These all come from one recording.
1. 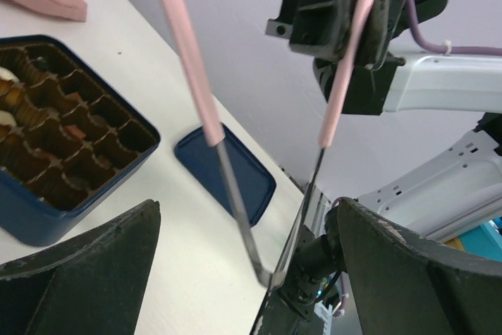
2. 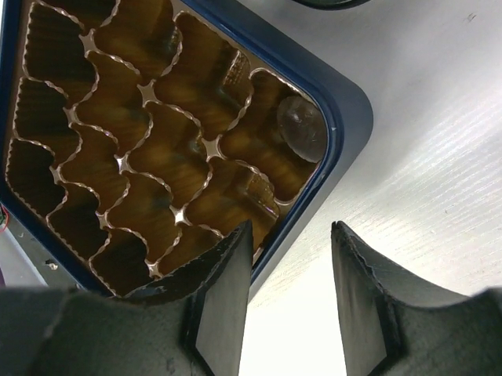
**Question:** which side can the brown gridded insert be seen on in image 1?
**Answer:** Left.

